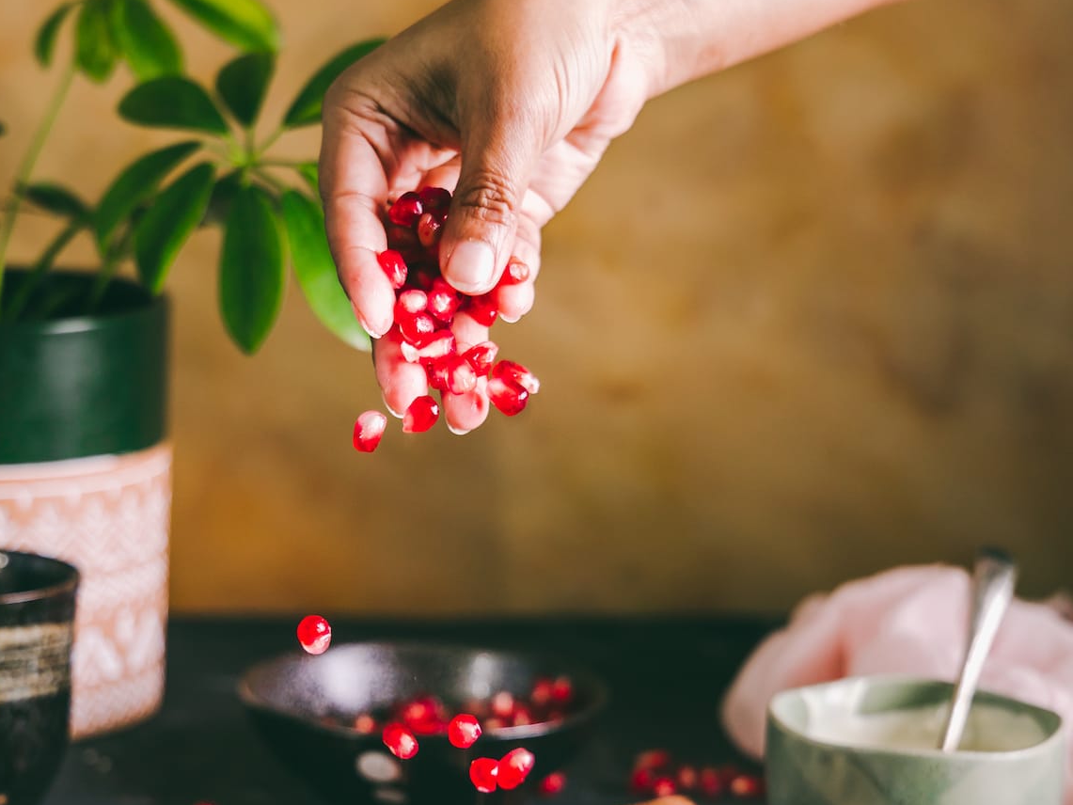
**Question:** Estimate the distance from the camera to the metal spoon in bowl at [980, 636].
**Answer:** 1.065 meters

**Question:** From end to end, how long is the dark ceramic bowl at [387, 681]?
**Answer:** 0.137 meters

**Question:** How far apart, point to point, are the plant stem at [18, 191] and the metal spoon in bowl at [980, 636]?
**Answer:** 0.446 meters

